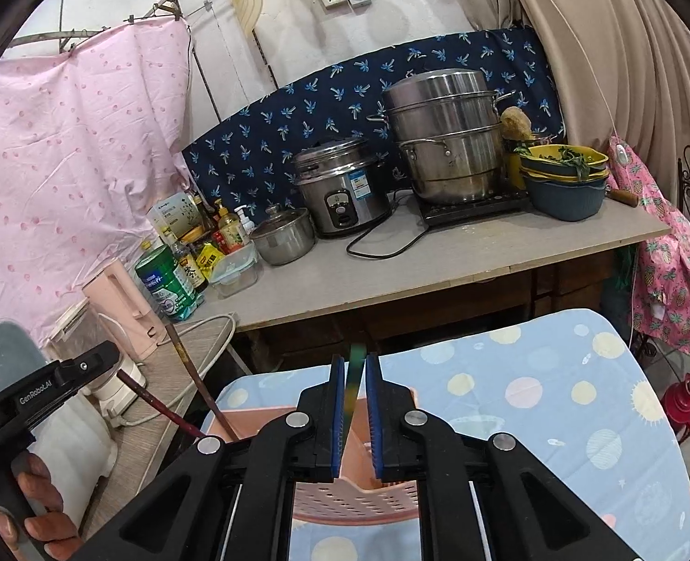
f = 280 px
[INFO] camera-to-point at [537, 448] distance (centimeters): 21
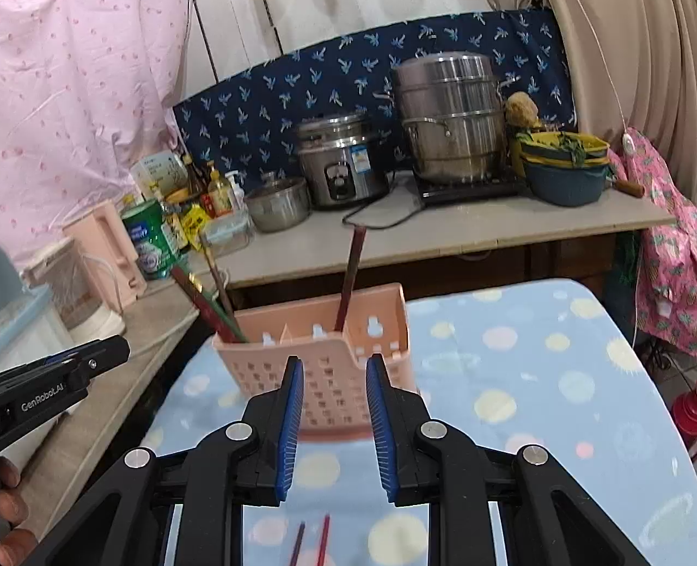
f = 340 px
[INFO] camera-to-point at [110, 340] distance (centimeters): 17
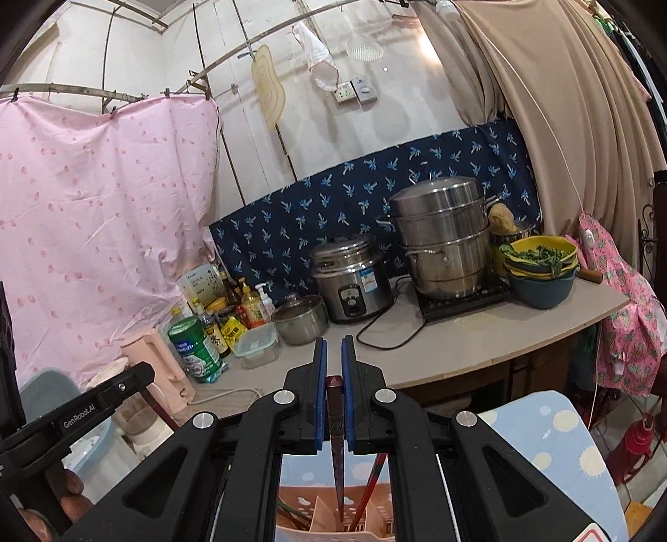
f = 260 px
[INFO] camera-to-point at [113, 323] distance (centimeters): 58
